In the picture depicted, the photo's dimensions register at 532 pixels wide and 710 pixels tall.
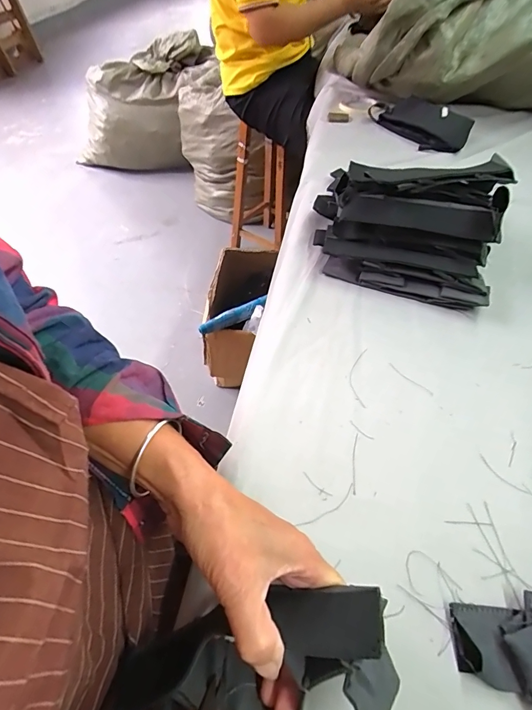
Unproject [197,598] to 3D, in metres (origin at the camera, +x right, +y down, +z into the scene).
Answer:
(-0.049, 0.173, 0.274)

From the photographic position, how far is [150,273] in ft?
5.507

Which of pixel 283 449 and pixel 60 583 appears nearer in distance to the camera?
pixel 60 583

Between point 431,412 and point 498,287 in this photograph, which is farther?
point 498,287

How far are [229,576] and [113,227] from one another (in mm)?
1974

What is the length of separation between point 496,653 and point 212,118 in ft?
6.228

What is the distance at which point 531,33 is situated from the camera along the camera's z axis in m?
0.846

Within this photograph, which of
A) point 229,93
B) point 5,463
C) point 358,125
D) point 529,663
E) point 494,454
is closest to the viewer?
point 5,463

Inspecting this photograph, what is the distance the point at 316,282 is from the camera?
0.499 m

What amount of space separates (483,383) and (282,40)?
1.506 metres

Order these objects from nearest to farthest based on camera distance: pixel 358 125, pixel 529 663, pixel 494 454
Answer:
pixel 529 663
pixel 494 454
pixel 358 125

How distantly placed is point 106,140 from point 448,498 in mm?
2506

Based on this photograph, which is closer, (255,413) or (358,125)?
(255,413)

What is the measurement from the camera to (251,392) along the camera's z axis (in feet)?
1.258

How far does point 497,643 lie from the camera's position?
253 mm

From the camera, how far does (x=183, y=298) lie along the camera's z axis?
157.5cm

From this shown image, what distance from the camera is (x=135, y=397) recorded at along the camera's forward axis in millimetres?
267

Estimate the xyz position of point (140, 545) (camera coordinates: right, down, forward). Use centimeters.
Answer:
(-10.2, 15.5, 31.3)

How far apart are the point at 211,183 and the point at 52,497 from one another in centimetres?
188.8

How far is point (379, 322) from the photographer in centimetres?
44.7

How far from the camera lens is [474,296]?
46.4cm

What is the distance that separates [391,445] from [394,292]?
21.5cm

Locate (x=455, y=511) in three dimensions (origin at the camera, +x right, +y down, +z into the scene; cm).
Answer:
(15.5, 12.8, 31.4)
